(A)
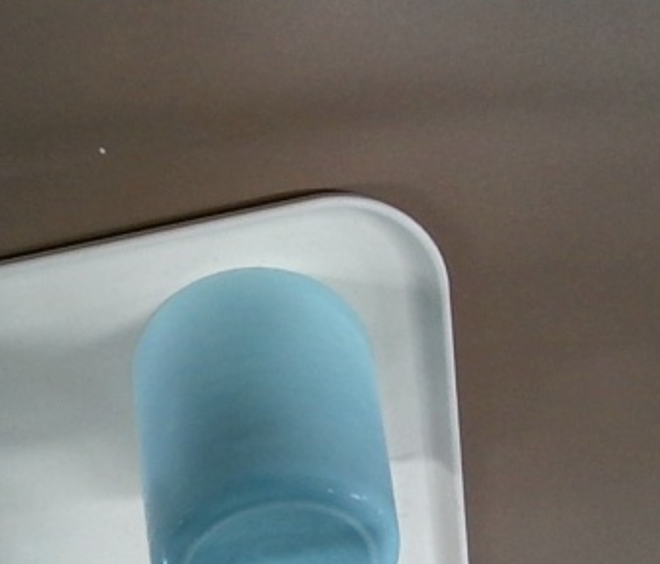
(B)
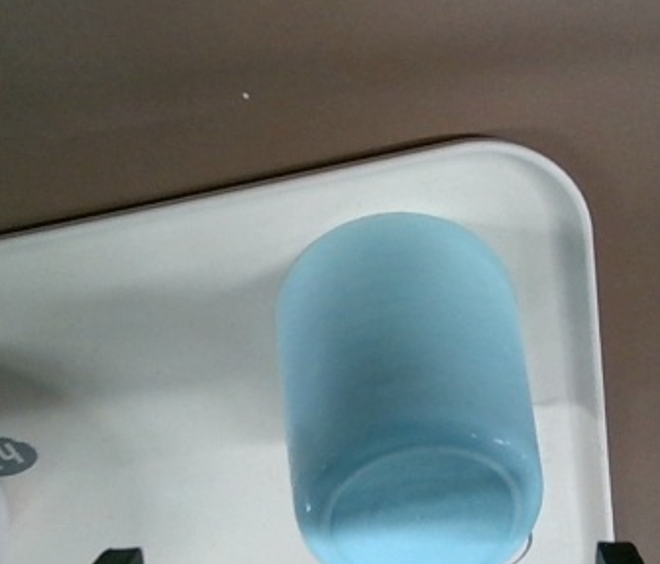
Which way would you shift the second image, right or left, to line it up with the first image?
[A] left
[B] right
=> A
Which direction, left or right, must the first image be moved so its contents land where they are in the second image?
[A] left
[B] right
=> B
